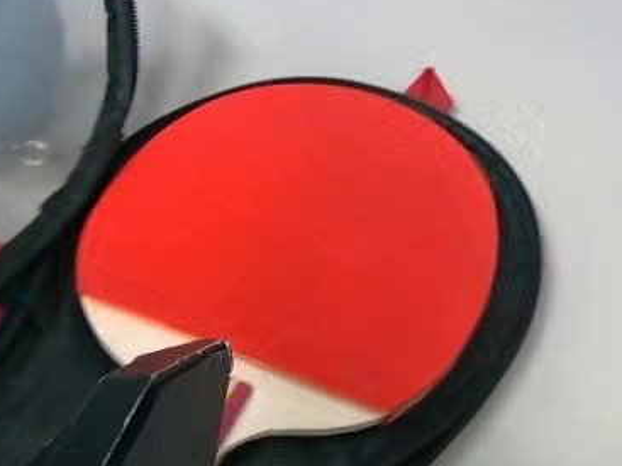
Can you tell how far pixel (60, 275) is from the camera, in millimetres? Roughly 247 millimetres from the viewpoint.
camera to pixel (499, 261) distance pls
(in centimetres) About 24.7 centimetres from the camera.
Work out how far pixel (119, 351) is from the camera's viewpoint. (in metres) 0.226 metres.
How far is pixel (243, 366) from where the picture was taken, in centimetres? It's about 22.2 centimetres away.
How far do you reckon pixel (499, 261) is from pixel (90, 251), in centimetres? Close to 14.9 centimetres.
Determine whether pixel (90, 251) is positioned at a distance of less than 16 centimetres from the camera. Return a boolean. false
